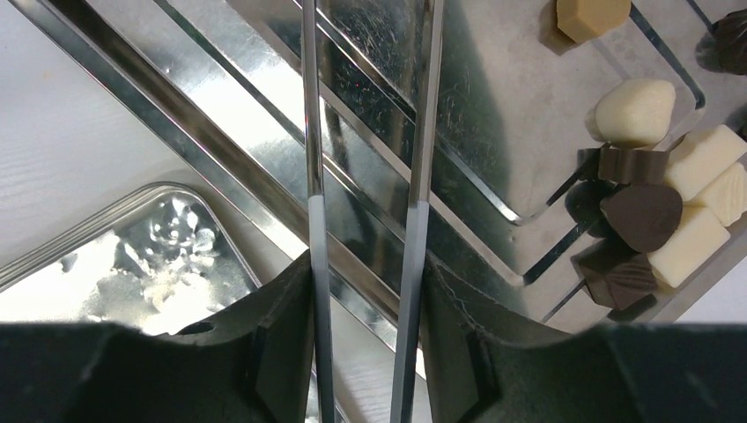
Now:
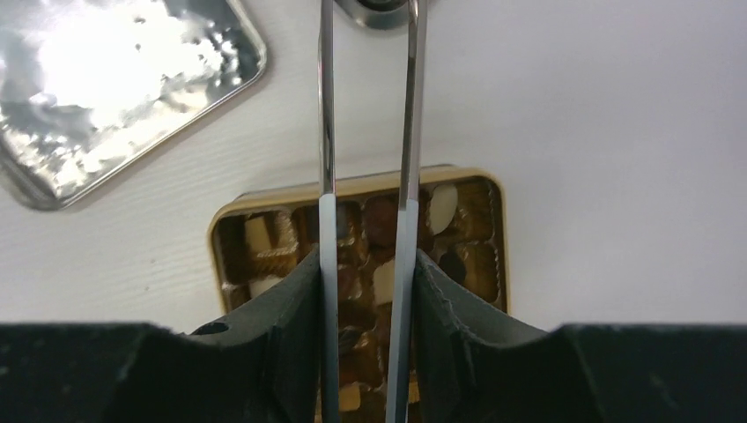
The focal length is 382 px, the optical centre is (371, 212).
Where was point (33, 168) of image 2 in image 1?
out of view
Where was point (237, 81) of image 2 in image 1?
out of view
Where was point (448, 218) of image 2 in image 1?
out of view
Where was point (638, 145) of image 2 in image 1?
out of view
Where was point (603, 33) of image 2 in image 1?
out of view
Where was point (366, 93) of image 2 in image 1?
out of view
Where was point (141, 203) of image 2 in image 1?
out of view
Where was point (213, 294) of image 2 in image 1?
out of view
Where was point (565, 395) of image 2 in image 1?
on the gripper
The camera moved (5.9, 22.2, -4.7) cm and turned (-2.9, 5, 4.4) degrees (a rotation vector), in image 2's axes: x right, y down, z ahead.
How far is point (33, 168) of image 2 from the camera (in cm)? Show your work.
In image 1: out of view, so can't triangulate
Depth ≈ 24.2 cm
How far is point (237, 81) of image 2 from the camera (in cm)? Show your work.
In image 1: out of view, so can't triangulate
Depth ≈ 25.2 cm
